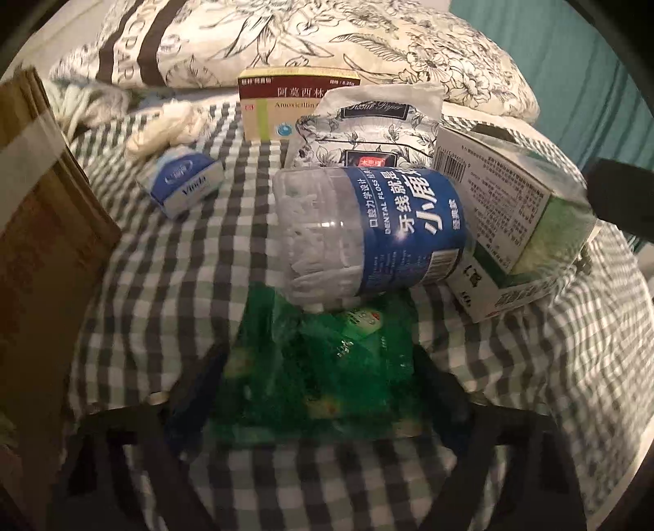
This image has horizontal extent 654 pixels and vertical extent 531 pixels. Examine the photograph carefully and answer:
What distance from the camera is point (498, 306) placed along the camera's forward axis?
0.330 ft

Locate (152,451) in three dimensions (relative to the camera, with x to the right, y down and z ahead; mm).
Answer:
(-44, 46, 44)

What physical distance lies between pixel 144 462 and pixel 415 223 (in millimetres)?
119

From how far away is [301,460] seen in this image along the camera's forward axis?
86mm

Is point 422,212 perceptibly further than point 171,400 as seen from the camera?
Yes

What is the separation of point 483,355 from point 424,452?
59 mm

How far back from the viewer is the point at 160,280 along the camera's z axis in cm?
12.4

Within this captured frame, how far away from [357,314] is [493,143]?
0.105 meters

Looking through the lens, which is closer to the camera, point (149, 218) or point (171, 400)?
point (171, 400)

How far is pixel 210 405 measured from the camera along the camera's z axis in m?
0.081

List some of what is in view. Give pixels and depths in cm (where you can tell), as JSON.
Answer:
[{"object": "green foil packet", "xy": [323, 368], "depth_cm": 10.2}, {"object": "tissue pack", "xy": [368, 127], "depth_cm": 16.1}, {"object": "cardboard box", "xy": [49, 253]}, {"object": "small blue box", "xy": [184, 188], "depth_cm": 14.4}, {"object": "clear dental floss jar", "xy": [368, 229]}, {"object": "medicine box", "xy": [286, 98], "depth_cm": 17.6}]

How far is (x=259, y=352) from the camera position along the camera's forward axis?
0.352 feet

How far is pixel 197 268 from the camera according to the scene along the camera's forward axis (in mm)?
130

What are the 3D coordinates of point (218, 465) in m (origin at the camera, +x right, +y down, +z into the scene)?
(-0.042, 0.079, 0.080)

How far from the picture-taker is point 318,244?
0.091 m

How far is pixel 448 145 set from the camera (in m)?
0.098

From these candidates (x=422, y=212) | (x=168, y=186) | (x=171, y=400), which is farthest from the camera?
(x=168, y=186)

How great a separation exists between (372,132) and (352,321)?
14.1 cm
